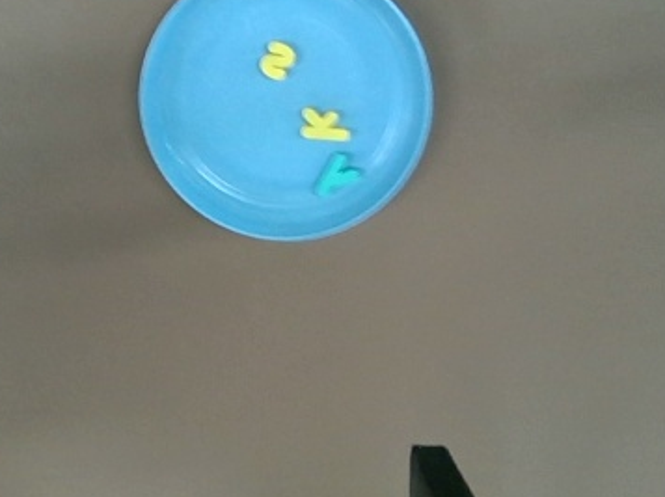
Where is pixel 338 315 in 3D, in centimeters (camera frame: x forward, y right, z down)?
(57.9, 0.3, 5.2)

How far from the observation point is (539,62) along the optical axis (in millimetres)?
504

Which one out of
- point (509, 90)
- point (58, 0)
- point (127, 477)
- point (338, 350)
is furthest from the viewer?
point (127, 477)

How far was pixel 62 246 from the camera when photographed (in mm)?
543

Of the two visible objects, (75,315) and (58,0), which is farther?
(75,315)

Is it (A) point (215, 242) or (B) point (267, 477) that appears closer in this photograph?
(A) point (215, 242)

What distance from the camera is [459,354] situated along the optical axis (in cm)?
59.9

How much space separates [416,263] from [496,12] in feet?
0.628

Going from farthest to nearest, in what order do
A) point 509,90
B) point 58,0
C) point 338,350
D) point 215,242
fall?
1. point 338,350
2. point 215,242
3. point 509,90
4. point 58,0

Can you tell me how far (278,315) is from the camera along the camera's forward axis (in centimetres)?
57.7

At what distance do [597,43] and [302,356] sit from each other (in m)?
0.318

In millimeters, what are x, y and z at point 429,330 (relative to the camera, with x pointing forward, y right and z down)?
(589, 74, 63)

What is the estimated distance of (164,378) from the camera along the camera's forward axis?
598 millimetres

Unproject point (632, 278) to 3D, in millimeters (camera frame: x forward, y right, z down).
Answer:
(577, 224, 21)

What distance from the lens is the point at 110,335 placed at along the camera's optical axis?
0.579m

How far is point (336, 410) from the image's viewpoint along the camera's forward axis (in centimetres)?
61.7

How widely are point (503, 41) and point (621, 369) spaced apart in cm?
28.4

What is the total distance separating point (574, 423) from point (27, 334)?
0.456 m

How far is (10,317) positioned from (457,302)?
14.08 inches

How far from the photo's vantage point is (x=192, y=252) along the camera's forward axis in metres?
0.551

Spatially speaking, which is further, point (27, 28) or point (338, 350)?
point (338, 350)

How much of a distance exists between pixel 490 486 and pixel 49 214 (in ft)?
1.430

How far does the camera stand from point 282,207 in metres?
0.529
